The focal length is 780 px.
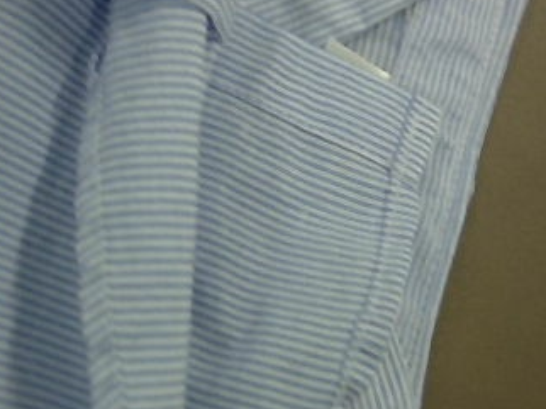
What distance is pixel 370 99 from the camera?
0.230 metres

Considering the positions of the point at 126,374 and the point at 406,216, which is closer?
the point at 126,374

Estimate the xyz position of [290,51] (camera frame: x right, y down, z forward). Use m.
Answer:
(0.005, -0.043, 0.221)

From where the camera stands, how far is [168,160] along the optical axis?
0.182 metres

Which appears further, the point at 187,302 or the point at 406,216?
the point at 406,216

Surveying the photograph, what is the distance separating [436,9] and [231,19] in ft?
0.247

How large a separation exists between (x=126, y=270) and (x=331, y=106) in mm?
79

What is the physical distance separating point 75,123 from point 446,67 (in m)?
0.117

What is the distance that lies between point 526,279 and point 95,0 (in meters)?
0.155

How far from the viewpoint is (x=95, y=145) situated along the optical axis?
0.186m

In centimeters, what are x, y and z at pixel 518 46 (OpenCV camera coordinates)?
(7.9, -5.1, 25.7)

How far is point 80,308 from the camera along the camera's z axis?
0.186 metres

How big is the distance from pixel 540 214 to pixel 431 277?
4.6cm

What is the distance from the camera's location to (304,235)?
215mm

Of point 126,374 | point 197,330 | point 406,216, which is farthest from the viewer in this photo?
point 406,216

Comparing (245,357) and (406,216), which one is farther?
(406,216)

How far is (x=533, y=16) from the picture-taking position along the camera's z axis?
26.0cm

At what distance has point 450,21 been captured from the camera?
9.57 inches

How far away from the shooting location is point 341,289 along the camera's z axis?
0.215 metres

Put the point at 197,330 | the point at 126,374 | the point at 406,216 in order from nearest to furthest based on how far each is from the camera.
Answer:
the point at 126,374, the point at 197,330, the point at 406,216

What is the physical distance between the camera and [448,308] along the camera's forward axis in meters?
0.240

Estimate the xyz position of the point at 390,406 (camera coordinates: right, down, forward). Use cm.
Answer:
(3.2, 5.6, 21.5)

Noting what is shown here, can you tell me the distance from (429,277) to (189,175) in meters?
0.089
